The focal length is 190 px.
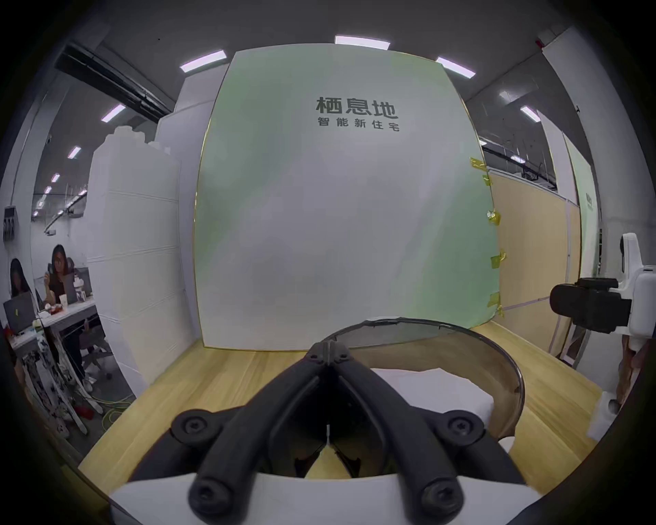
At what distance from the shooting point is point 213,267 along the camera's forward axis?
547 mm

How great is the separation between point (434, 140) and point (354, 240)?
0.53 m

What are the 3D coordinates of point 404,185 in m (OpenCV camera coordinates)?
(0.252, -0.255, 0.584)

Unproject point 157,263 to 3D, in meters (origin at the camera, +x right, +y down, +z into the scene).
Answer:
(-0.503, 0.001, 0.432)

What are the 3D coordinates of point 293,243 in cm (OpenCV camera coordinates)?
(-10.0, -5.6, 56.4)

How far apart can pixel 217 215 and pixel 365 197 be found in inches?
18.53

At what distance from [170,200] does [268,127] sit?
1.353 ft

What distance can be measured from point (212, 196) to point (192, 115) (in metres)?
0.39

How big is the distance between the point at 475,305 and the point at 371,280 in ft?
1.48

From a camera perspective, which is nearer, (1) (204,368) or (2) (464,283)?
(1) (204,368)

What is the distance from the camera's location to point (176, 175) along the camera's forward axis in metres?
0.48

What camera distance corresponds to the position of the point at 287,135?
21.95 inches

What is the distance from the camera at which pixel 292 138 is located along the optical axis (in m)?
0.56

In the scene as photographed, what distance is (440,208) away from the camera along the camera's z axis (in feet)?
1.94

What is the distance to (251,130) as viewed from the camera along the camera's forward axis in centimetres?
54.7

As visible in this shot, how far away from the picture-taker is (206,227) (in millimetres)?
543

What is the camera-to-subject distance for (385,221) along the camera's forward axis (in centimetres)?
58.0

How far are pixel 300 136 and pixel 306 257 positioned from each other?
16.02 inches

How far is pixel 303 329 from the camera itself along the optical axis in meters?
0.57
